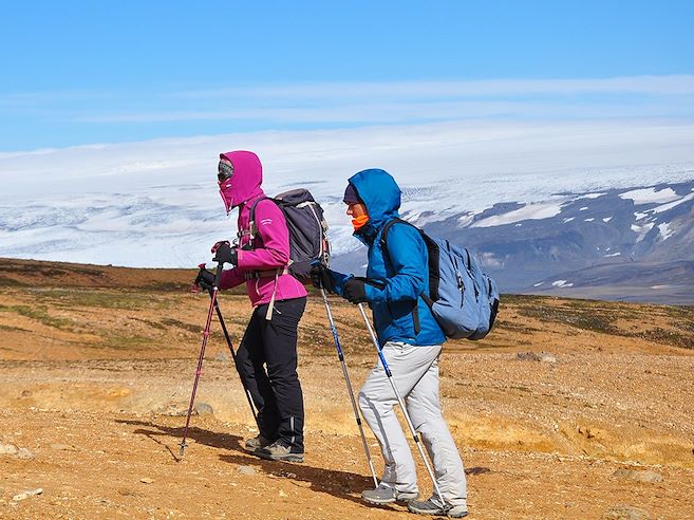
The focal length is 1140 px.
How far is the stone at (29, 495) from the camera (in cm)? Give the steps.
Edges: (11, 499), (43, 489)
Real size ≈ 27.1 cm
Apparent size = √((43 - 11)² + (499 - 489)²) = 34 px
Distance from the camera = focal length × real size / apparent size = 1140 × 27.1 / 34 = 908.6 cm
